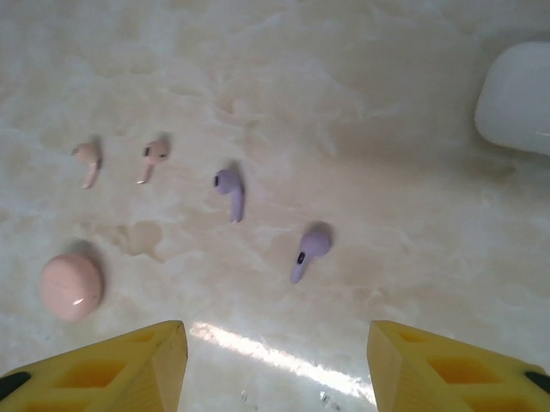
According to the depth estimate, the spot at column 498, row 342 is 164 mm from the camera.
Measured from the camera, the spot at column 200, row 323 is 222 mm away.
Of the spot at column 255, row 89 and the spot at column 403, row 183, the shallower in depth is the spot at column 403, row 183.
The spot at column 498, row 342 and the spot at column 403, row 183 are 91 mm apart.
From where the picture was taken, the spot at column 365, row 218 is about 184 mm away.
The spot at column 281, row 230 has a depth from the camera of 201 mm.
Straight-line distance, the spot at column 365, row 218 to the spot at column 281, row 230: 49 mm.
